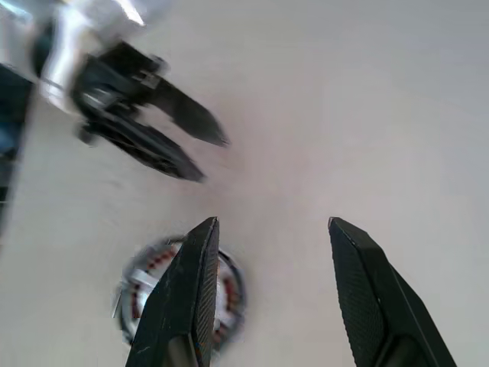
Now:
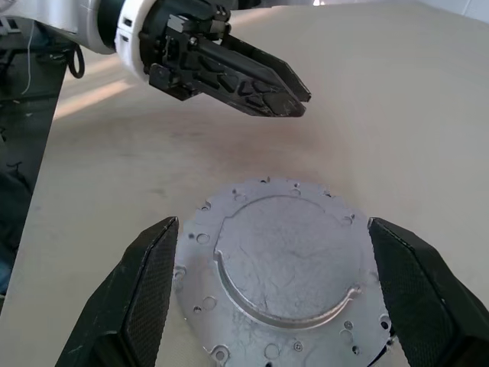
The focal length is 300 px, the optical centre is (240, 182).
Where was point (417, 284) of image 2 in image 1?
on the gripper
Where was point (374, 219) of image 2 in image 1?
on the gripper
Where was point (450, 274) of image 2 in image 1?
on the gripper
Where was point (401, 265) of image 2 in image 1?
on the gripper
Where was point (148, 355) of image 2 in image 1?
on the gripper
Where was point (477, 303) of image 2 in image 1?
on the gripper
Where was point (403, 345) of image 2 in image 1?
on the gripper
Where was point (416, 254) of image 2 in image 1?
on the gripper
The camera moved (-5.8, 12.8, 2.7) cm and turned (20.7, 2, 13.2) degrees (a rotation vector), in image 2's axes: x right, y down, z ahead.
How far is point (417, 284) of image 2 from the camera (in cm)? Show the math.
In image 1: it moves with the camera, so can't triangulate
Depth by eye ≈ 7.3 cm
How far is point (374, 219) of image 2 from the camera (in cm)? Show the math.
In image 1: it moves with the camera, so can't triangulate
Depth by eye ≈ 9.9 cm
